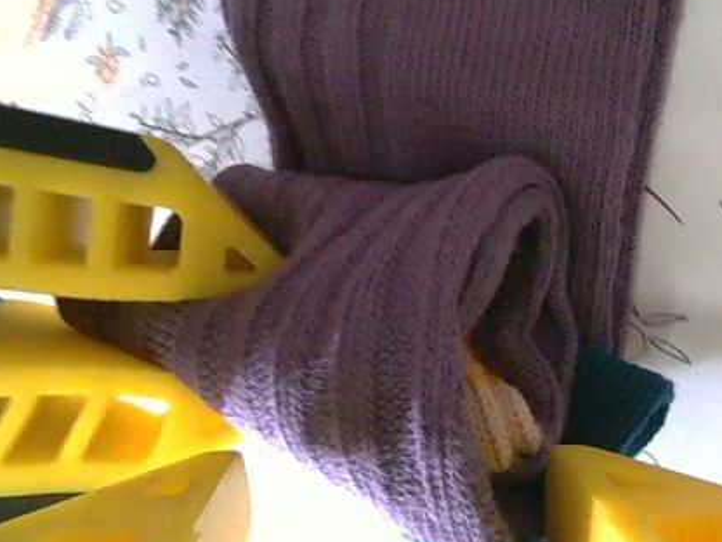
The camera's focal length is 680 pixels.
The purple knit teal-toed sock seen at (x=450, y=0) — left of the gripper or not?
Answer: no
Distance the end effector must still advance to draw even with the purple knit teal-toed sock seen at (x=450, y=0)? [centimetres]
Answer: approximately 5.5 centimeters
How big a vertical shift, in the gripper's frame, aims the gripper at the purple knit teal-toed sock seen at (x=450, y=0)? [centimetres]
Answer: 5.6 centimeters up
